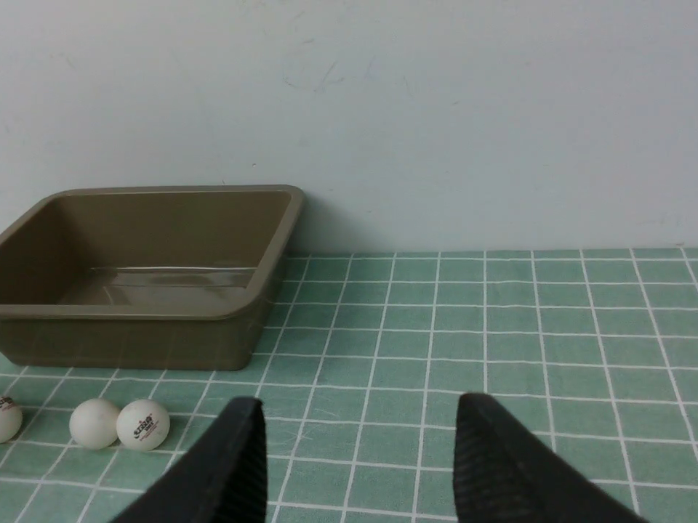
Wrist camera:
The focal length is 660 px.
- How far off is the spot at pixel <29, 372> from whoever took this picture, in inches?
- 25 inches.
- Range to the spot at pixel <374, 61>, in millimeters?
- 625 millimeters.
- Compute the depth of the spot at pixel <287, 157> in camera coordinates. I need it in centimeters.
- 69 centimeters.
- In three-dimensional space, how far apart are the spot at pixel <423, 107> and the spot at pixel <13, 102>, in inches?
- 17 inches.
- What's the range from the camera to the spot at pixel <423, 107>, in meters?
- 0.64 meters.
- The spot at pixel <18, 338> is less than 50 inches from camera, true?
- Yes.
